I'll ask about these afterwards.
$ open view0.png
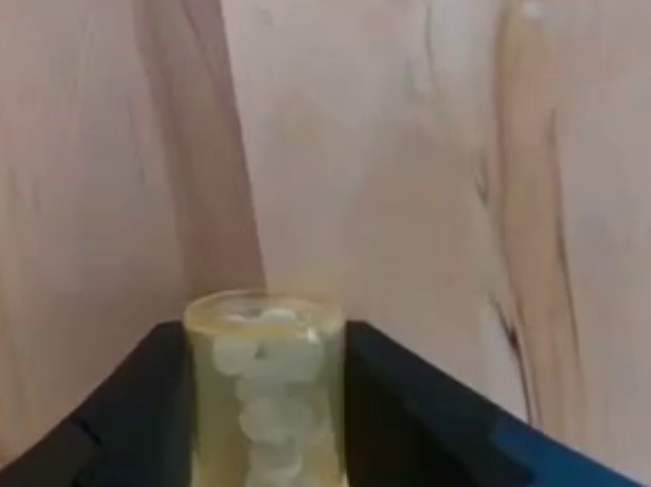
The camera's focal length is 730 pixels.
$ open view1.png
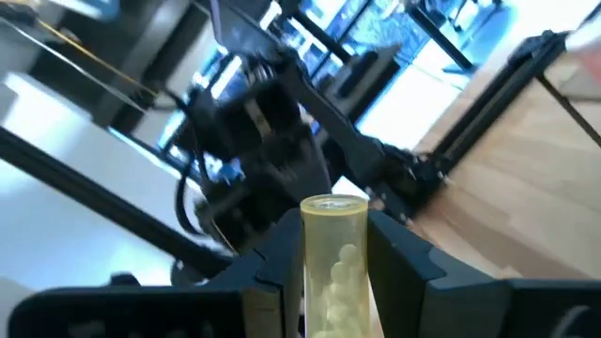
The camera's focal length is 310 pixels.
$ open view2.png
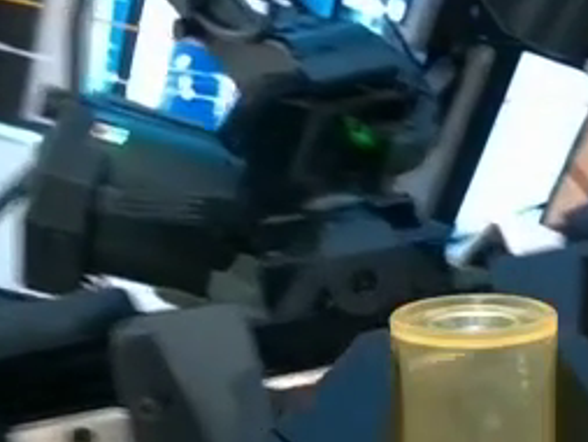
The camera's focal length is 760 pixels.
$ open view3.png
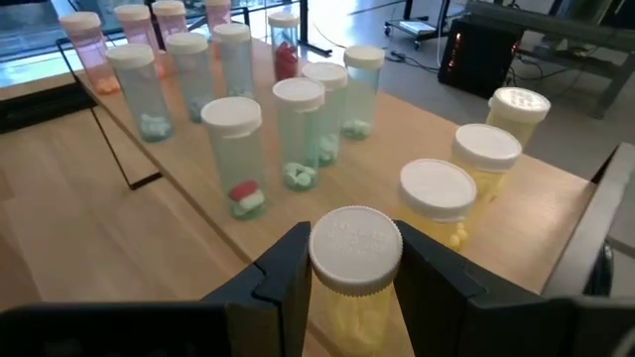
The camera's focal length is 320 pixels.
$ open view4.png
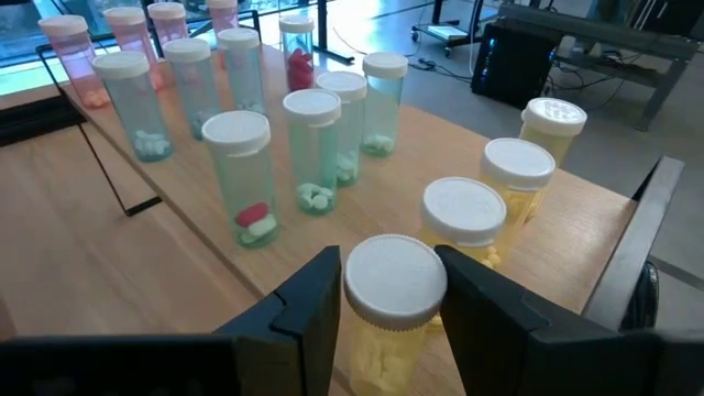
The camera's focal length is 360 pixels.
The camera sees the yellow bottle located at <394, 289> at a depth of 8.6 centimeters.
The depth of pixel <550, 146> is 16.4 centimeters.
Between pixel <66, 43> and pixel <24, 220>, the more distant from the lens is pixel <24, 220>.
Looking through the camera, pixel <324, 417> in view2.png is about 7.8 centimeters away.
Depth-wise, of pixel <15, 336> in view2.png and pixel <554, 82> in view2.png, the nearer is pixel <15, 336> in view2.png.
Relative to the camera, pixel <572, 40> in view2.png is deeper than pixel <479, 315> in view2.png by 38.4 centimeters.
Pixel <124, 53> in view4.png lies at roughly 20.2 centimeters from the camera.
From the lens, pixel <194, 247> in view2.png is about 19.2 centimeters away.
